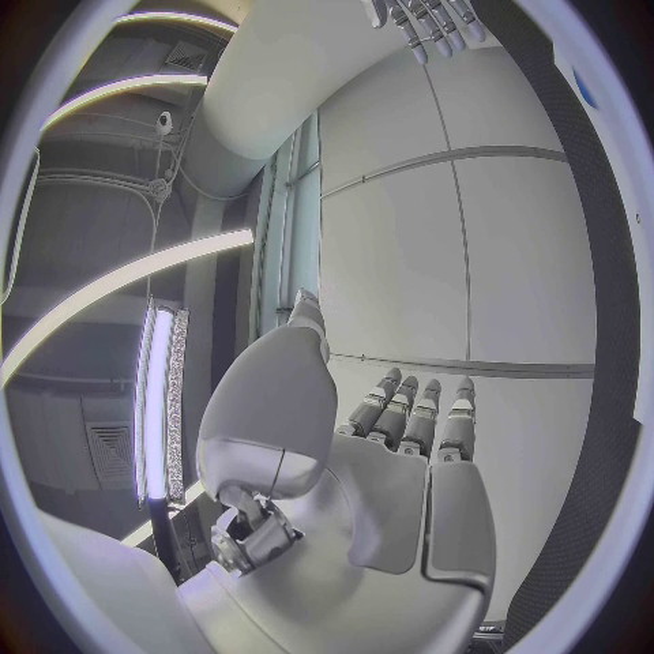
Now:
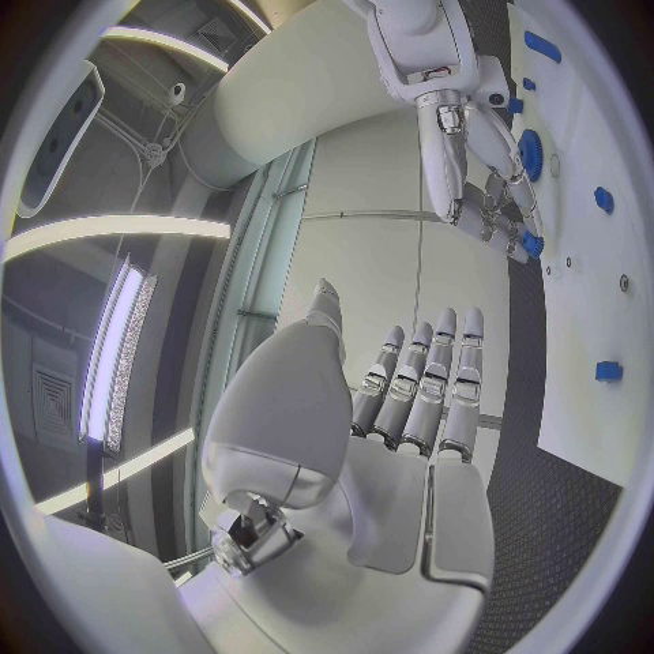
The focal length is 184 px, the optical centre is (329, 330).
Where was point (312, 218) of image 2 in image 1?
[333, 193]
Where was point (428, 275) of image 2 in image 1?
[472, 220]
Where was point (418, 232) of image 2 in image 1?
[452, 173]
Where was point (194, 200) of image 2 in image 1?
[210, 218]
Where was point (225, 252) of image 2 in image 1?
[252, 257]
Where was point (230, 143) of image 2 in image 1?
[231, 149]
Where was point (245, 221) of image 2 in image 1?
[265, 219]
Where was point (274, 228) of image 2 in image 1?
[296, 216]
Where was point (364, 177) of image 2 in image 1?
[378, 133]
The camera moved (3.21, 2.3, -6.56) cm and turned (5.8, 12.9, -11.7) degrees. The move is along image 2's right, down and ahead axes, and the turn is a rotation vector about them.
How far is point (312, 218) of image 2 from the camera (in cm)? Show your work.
Match in image 1: (333, 193)
Lens distortion: too large to triangulate
Depth by eye ~ 116.0 cm
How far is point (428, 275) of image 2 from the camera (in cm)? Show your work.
Match in image 1: (472, 220)
Lens distortion: too large to triangulate
Depth by eye ~ 81.0 cm
